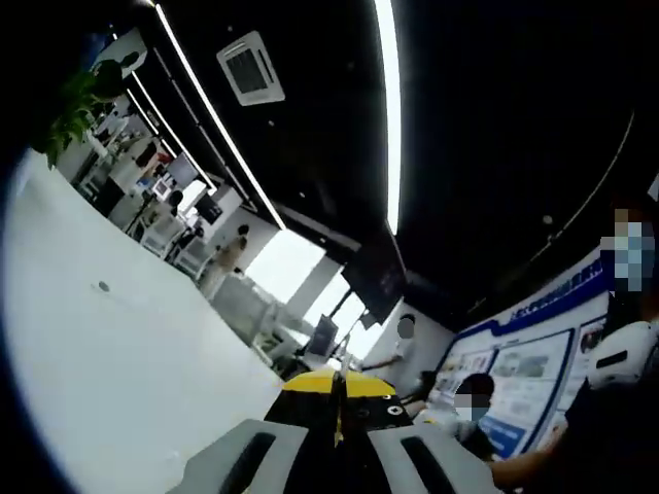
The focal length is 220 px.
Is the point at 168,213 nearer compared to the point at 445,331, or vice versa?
the point at 168,213

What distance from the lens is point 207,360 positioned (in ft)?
1.658

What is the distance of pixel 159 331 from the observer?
40.7 centimetres

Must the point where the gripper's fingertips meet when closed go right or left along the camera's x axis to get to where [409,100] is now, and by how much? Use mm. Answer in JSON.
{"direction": "right", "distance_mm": 577}

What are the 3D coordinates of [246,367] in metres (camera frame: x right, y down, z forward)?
(-0.334, 0.352, 0.670)

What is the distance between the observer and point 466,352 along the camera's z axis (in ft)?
9.664

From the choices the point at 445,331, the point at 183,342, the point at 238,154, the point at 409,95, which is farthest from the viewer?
the point at 445,331

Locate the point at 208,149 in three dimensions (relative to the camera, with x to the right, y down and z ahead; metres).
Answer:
(-3.353, -3.040, 4.178)

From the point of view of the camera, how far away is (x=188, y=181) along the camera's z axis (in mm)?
2526

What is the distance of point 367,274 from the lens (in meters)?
1.031

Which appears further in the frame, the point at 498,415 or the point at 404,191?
the point at 404,191

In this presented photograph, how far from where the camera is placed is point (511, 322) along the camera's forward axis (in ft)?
6.668

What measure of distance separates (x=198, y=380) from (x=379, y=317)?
1040 millimetres

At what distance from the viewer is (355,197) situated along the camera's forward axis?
2951 millimetres

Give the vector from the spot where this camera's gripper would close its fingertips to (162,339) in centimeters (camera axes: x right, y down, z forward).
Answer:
(-45.0, 12.7, 27.0)

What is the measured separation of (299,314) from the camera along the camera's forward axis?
188.26 inches

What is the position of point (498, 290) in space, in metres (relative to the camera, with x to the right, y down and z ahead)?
(2.395, 0.325, 2.655)

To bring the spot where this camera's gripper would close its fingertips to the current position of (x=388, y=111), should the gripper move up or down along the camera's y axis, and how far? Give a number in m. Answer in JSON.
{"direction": "up", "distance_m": 1.235}

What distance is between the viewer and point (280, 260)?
5.325m

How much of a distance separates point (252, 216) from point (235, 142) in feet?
9.658

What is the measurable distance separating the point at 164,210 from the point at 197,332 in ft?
7.403

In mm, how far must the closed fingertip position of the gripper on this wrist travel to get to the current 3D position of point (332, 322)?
1039

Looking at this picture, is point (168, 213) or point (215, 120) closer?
point (168, 213)

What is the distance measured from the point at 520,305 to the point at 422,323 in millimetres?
2560

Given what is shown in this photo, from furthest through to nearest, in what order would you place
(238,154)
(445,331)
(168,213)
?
(445,331) > (238,154) > (168,213)

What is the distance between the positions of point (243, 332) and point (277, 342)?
79.2 cm

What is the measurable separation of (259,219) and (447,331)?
5.645m
